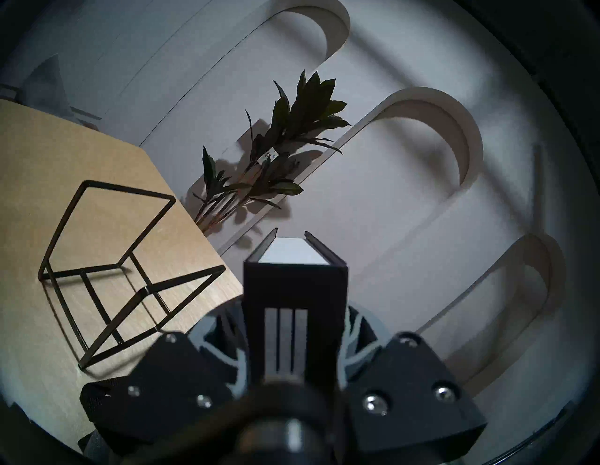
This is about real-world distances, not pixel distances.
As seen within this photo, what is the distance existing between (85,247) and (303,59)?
198.6cm

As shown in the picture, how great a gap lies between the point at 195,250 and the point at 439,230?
1.443m

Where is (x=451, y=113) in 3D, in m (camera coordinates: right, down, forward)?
(1.130, -0.845, 1.458)

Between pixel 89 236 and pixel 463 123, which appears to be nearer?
pixel 89 236

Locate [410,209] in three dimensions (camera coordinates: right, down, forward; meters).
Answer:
(0.827, -0.152, 1.580)

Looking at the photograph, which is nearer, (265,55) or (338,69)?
(338,69)

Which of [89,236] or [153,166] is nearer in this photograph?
[89,236]

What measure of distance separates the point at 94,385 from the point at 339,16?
2.399 meters

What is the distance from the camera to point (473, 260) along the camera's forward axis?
1.343 metres

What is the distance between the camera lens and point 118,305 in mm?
256

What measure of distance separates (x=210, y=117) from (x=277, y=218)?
3.313 feet

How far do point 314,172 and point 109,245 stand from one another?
1.522m

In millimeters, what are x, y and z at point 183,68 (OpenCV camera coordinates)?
(-899, -1312, 1631)

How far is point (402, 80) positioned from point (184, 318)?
1.778 m

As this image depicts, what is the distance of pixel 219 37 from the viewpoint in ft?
5.161

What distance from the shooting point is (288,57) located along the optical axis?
5.499ft

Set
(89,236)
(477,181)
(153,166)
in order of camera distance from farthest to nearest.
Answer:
(477,181) > (153,166) > (89,236)

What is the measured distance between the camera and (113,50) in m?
1.353

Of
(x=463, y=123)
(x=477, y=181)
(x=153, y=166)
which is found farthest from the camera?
(x=463, y=123)

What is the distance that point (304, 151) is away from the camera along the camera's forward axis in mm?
1494

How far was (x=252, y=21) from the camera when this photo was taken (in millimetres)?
1615

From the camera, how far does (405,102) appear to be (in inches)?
61.43

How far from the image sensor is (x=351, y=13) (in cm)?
140.8
